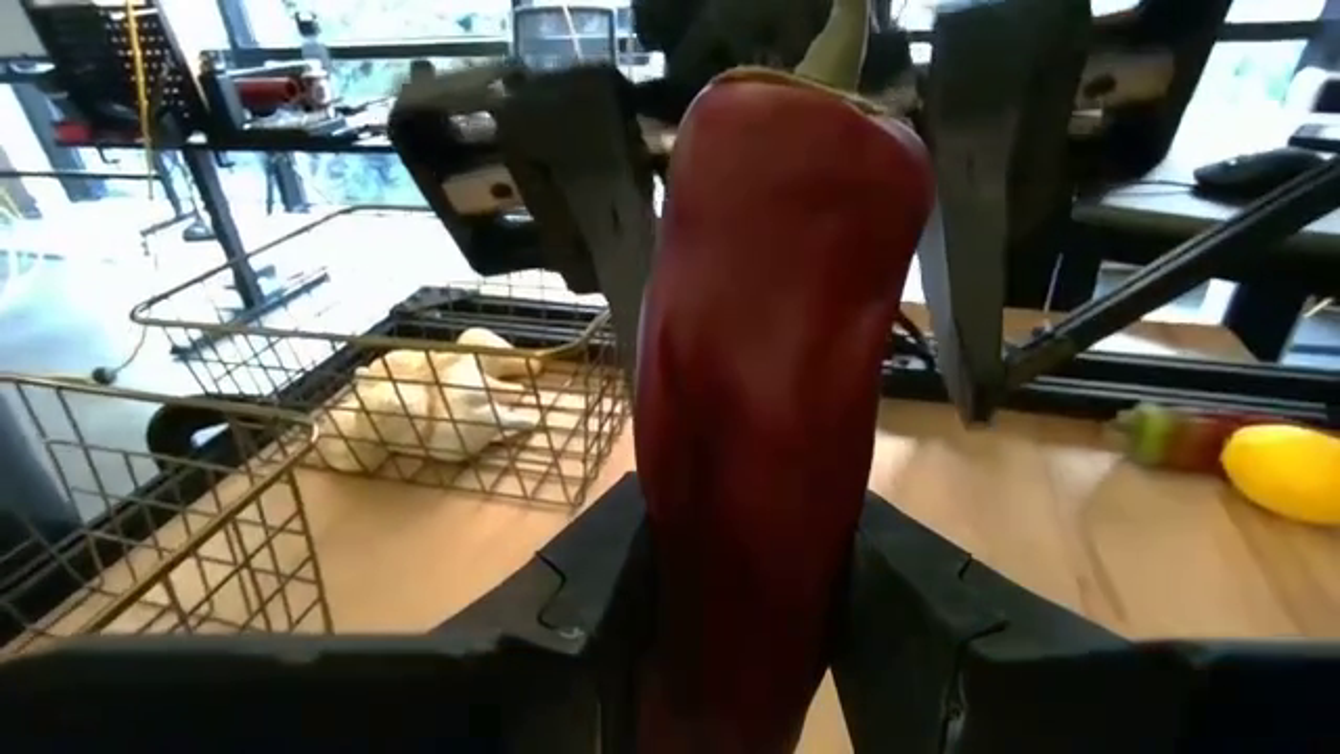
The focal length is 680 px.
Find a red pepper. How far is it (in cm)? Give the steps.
Location: (765, 378)
Endpoints: (639, 355), (878, 400)
Apparent size = sqrt((878 - 639)^2 + (400 - 355)^2) = 243 px
True size: about 3.0 cm
Distance = focal length * true size / apparent size = 680 * 3.0 / 243 = 8.4 cm
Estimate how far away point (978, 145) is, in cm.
13.0
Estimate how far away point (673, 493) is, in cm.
8.5
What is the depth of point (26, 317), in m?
2.69
